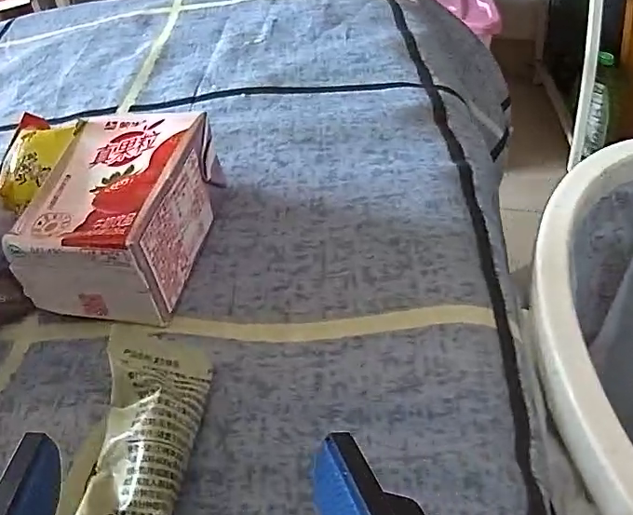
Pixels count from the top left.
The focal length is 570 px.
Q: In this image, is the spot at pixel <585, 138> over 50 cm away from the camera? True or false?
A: true
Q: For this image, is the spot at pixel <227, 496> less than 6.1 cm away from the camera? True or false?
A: false
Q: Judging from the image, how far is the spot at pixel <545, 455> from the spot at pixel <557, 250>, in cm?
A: 7.4 cm
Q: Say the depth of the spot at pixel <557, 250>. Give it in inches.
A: 7.4 in
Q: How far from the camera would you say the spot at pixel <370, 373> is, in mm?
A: 159 mm
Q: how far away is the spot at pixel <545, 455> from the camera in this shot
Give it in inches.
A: 5.7 in
